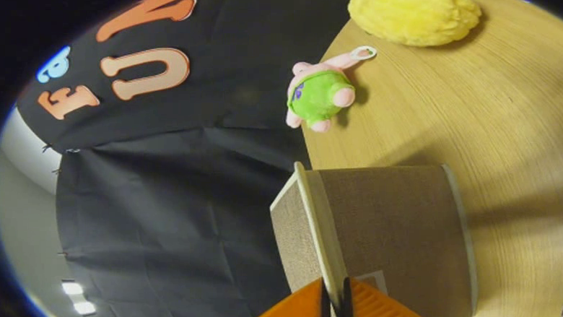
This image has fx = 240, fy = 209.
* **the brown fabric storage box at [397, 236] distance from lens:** 15.2 cm
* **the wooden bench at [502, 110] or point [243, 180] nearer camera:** the wooden bench at [502, 110]
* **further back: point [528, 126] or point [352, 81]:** point [352, 81]
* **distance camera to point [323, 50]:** 68.2 cm
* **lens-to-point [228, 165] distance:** 110.1 cm
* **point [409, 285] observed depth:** 13.5 cm
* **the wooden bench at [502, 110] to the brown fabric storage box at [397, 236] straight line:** 17.7 cm
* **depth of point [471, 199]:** 19.1 cm
